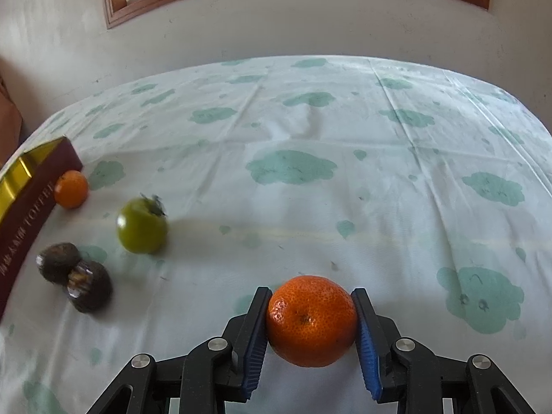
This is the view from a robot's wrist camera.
Query: depth from camera for the cloud-print tablecloth near (351, 177)
Result: ~19.8 centimeters.
Query: Could you tell me the width of the mandarin near (311, 321)?
Result: ~3.6 centimeters.
Query: Say how far the green tomato near (142, 226) is from the mandarin near (311, 321).
Result: ~11.6 centimeters.
Query: Range to the green tomato near (142, 226)?
Result: ~13.6 centimeters.
